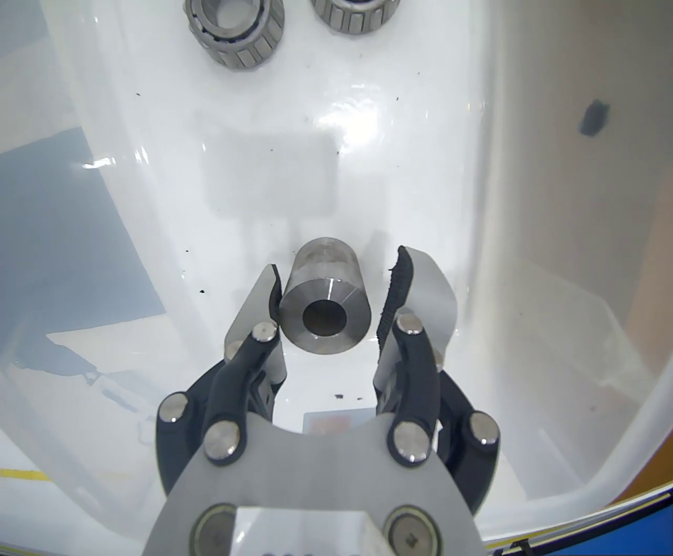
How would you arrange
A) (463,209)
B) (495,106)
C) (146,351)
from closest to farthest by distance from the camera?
(495,106) → (463,209) → (146,351)

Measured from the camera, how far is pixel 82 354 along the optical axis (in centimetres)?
18.1

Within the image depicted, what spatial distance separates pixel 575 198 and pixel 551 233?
17 millimetres

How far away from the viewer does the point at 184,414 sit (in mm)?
68

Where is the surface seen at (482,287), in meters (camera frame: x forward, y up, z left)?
(0.144, -0.012, -0.090)

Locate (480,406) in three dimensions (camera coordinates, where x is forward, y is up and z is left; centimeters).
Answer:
(19.4, -11.2, -12.2)

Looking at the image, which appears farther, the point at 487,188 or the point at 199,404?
the point at 487,188

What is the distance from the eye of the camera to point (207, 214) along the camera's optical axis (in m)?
0.14

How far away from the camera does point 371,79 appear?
0.355ft

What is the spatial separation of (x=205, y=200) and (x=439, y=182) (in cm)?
12.2

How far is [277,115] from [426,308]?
0.353ft

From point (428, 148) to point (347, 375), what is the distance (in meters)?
0.16

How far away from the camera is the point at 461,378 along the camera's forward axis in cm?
18.3

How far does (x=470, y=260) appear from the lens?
143 mm

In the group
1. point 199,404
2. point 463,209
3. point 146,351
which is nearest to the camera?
point 199,404

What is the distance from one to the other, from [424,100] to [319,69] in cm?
4.9

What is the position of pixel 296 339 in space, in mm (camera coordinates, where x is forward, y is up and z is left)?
(104, -30, 14)

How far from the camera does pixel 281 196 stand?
0.427ft

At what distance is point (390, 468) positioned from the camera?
2.09 inches

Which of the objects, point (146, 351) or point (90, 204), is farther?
point (146, 351)

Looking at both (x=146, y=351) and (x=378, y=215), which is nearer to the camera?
(x=378, y=215)

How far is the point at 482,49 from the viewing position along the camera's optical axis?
0.332ft

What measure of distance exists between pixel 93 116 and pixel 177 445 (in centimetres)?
15.2
